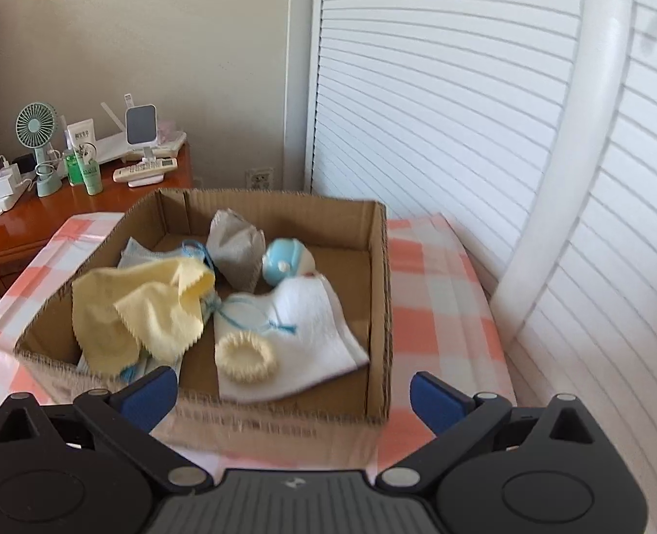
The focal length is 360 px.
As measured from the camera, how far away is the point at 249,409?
169 millimetres

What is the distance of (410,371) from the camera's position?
0.959 feet

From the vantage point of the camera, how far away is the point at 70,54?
0.606 metres

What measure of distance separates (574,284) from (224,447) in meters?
0.313

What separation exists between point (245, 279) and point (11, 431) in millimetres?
262

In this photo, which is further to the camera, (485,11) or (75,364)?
(485,11)

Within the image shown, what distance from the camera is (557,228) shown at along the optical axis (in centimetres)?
28.0

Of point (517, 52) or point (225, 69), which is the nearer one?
point (517, 52)

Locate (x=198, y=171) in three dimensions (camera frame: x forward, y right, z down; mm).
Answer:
(964, -365, -275)

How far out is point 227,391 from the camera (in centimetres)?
24.0

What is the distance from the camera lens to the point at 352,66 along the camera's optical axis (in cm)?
66.6

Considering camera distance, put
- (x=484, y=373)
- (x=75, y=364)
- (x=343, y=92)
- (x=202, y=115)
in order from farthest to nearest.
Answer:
(x=202, y=115) > (x=343, y=92) > (x=484, y=373) > (x=75, y=364)

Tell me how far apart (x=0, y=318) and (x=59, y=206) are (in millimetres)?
387

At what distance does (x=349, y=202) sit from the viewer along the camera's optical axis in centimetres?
37.0

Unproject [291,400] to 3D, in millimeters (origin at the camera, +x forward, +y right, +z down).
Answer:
(248, -26, 96)

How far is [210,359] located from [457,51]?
460mm

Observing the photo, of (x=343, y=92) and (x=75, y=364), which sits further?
(x=343, y=92)

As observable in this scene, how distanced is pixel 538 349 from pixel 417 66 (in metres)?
0.424

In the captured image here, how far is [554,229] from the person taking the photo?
284 mm

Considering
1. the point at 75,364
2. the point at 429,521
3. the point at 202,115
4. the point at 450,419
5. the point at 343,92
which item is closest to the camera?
the point at 429,521

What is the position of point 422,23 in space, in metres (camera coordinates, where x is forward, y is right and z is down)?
(0.435, 0.146, -0.359)

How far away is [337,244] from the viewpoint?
1.315ft

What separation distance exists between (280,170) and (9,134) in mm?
812
